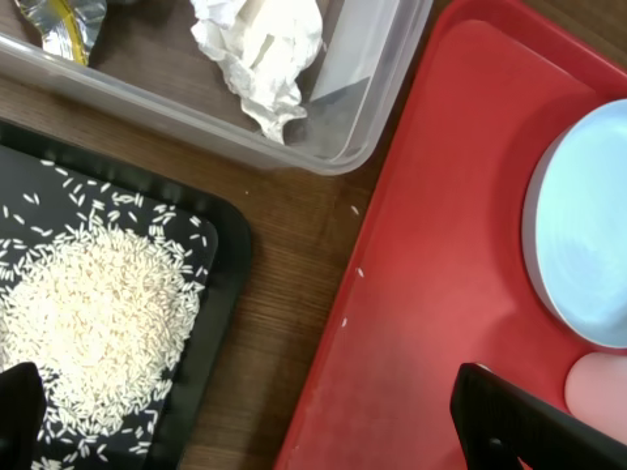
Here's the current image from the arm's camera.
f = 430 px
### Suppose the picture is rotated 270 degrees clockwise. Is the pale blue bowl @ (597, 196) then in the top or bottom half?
top

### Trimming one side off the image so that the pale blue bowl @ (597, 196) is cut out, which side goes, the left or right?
right

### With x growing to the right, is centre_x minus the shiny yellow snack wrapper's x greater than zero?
yes

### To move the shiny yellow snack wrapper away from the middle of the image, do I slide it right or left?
left

